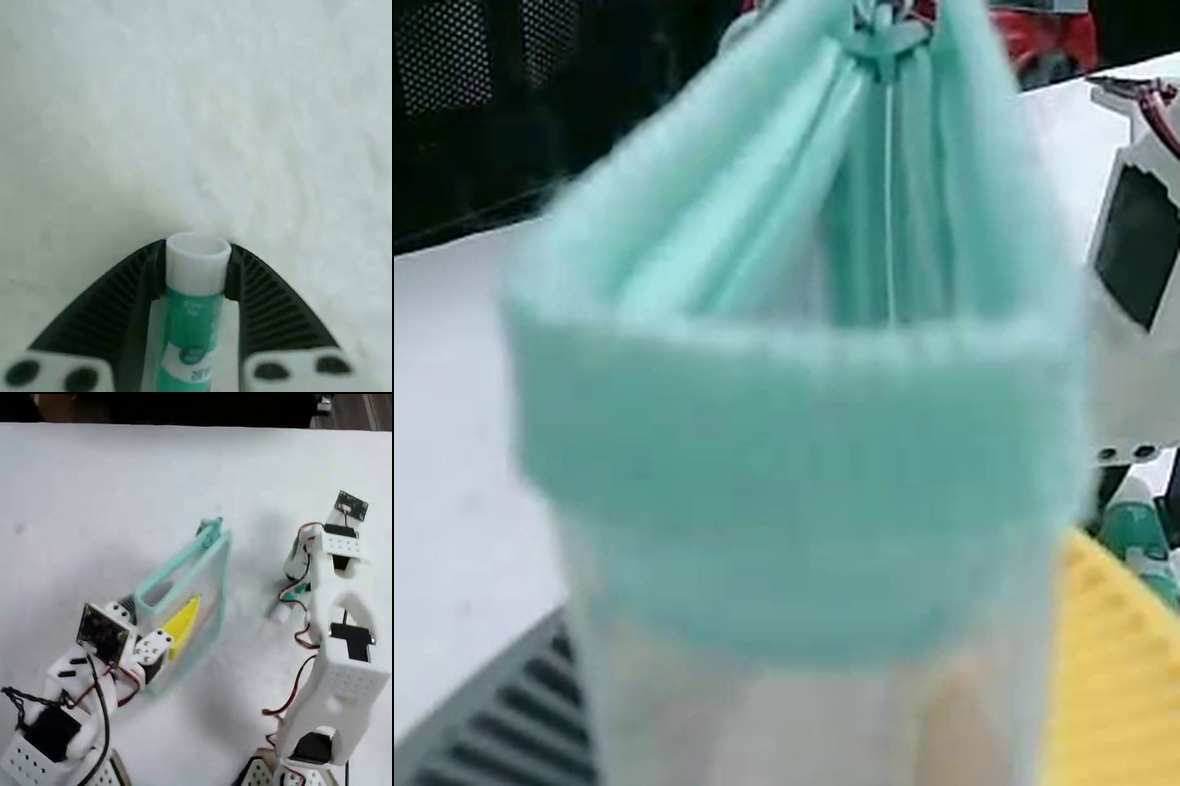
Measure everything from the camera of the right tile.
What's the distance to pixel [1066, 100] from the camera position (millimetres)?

623 millimetres

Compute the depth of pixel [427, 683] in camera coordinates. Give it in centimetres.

31.2 centimetres

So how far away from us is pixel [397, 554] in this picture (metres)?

0.351 metres

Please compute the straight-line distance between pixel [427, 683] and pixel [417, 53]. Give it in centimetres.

37.9 centimetres

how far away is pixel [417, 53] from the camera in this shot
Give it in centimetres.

57.6 centimetres

